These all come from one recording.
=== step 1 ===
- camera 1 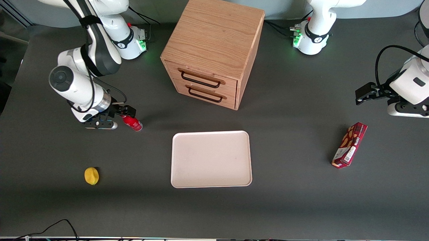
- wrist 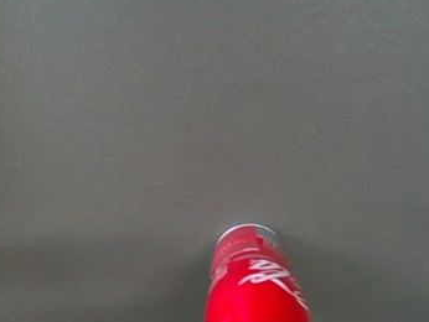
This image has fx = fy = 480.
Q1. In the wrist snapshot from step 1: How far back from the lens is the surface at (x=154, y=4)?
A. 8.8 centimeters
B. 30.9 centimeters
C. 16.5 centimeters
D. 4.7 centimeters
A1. B

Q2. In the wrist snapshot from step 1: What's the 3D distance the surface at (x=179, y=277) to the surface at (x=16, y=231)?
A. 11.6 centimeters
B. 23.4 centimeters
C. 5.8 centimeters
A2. A

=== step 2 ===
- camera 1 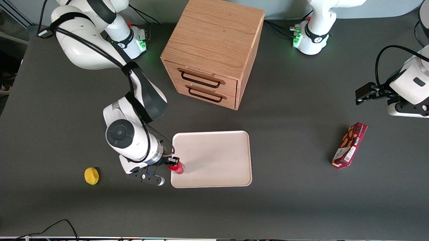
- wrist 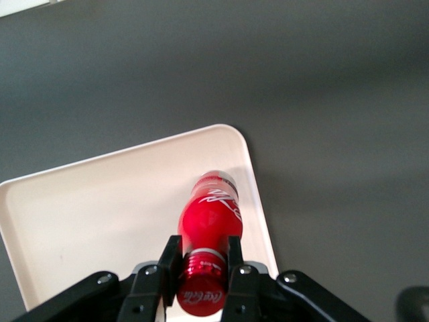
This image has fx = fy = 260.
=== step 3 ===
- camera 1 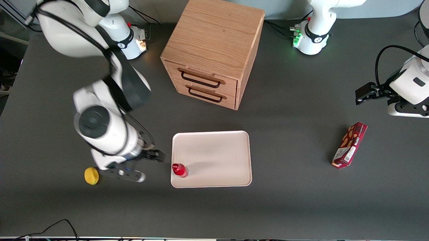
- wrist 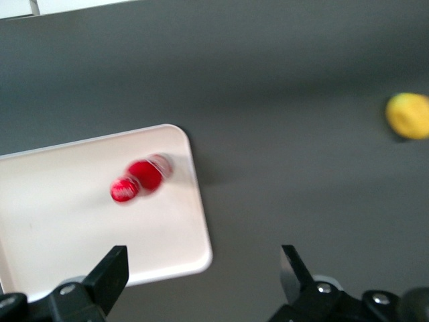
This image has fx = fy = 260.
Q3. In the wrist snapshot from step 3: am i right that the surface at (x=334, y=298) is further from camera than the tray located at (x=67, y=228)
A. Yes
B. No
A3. B

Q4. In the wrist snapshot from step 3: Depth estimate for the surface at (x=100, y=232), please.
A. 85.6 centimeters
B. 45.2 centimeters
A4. B

